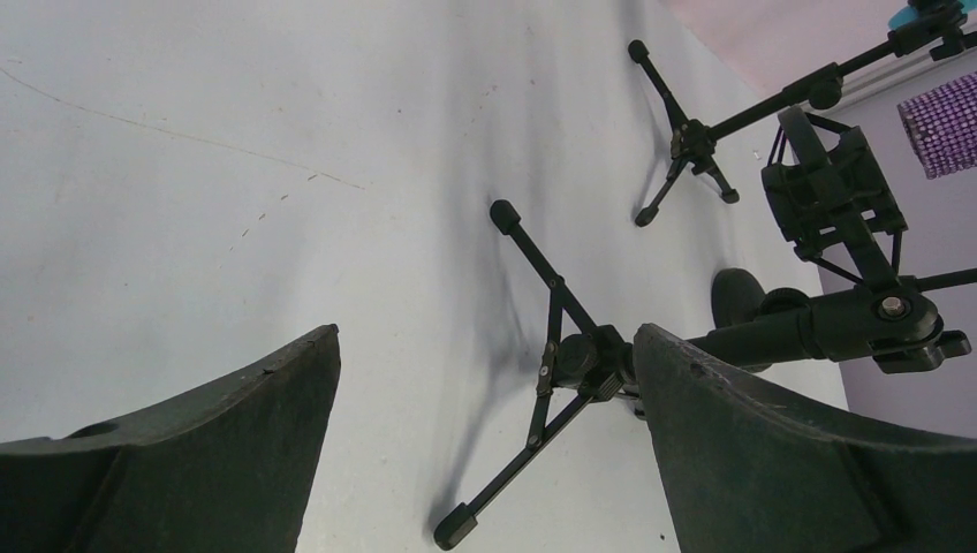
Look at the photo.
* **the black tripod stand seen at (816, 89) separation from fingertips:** 15.6 inches
